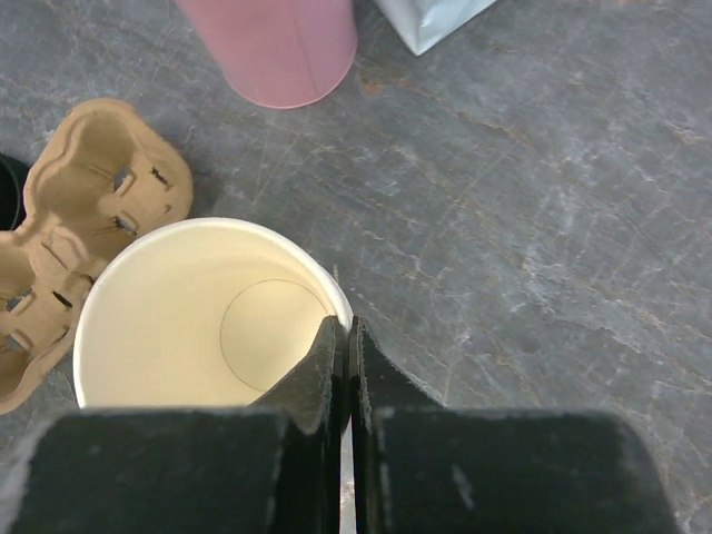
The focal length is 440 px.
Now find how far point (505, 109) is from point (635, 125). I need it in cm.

9 cm.

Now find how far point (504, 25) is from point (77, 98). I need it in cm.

33 cm.

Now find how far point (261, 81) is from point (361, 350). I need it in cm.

24 cm.

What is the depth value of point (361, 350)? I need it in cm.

11 cm.

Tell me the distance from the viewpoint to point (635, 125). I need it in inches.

12 in.

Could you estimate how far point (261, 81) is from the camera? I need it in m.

0.29 m.

